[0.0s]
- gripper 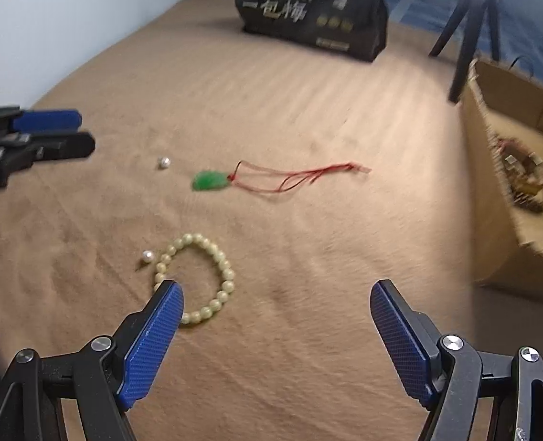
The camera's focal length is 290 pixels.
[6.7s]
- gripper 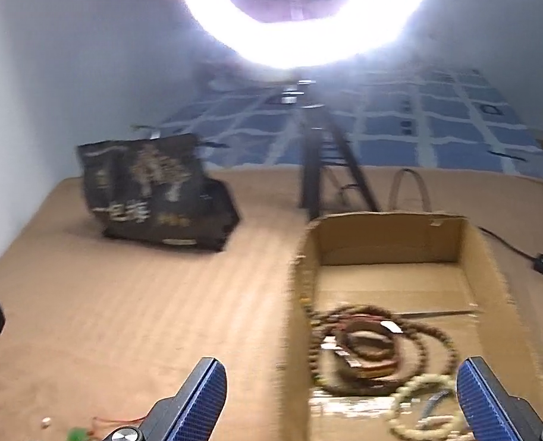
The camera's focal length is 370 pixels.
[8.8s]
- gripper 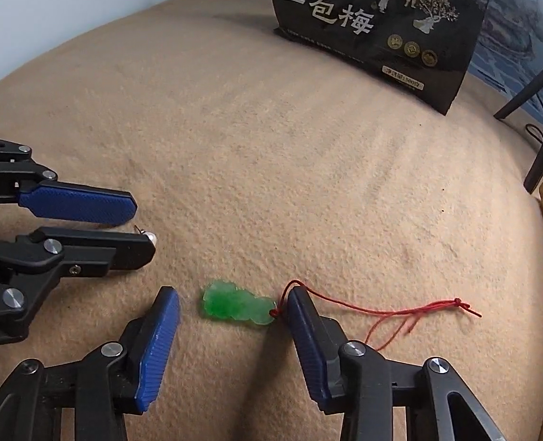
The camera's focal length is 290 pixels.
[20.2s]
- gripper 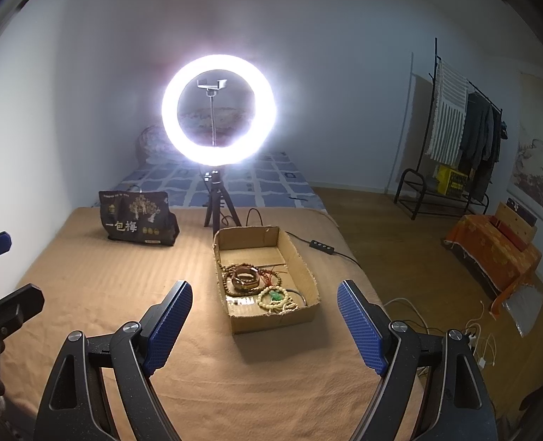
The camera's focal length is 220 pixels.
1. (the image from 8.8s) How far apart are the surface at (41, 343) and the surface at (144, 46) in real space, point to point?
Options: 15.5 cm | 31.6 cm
31.6 cm
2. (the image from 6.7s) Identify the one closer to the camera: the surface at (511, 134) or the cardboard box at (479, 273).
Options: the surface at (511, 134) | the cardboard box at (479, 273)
the cardboard box at (479, 273)
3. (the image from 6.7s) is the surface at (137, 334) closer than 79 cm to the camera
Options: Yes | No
Yes
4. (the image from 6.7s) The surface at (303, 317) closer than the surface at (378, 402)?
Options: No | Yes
No
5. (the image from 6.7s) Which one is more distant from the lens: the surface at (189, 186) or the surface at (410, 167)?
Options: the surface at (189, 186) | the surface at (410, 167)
the surface at (410, 167)
